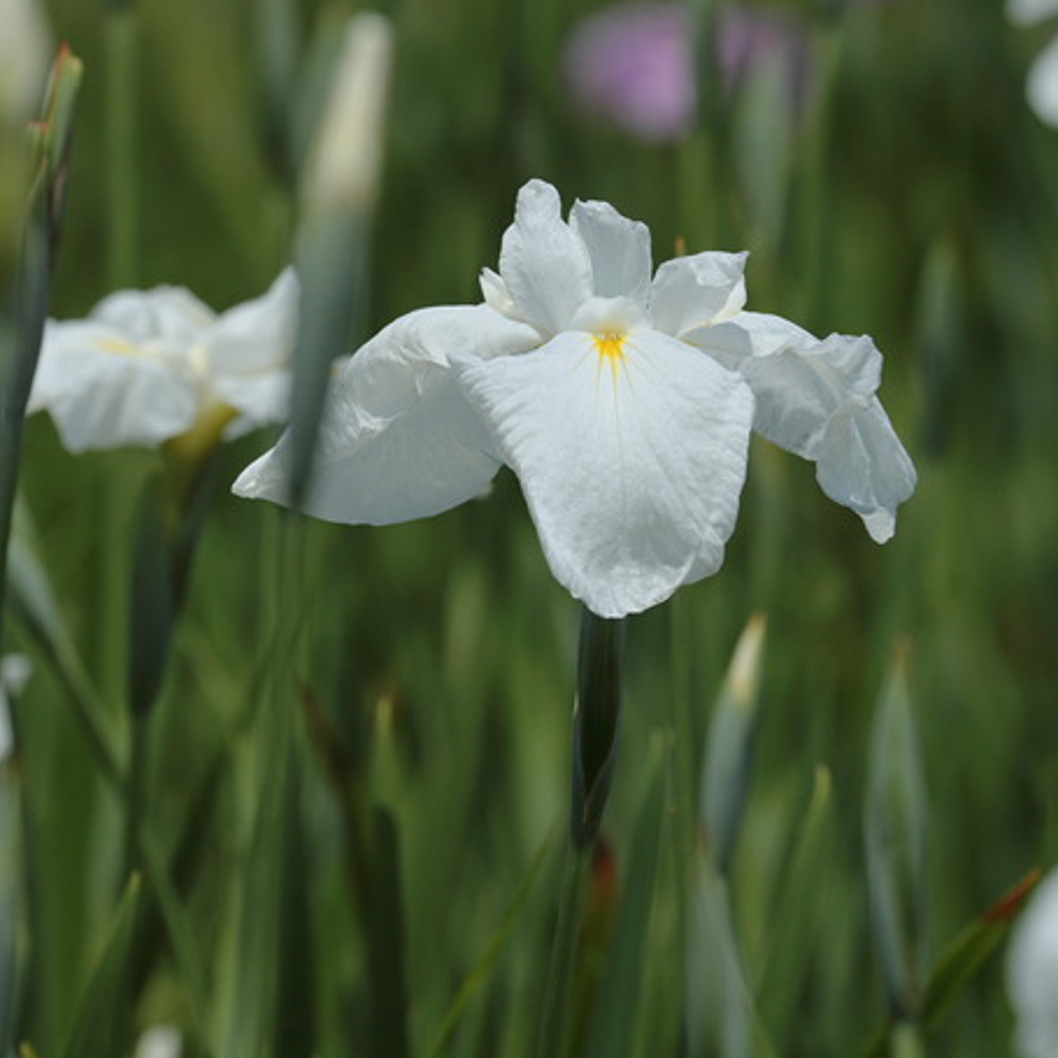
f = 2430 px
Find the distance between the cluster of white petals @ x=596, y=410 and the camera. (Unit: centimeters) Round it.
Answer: 47 centimetres
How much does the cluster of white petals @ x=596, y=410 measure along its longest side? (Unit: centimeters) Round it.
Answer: 13 centimetres
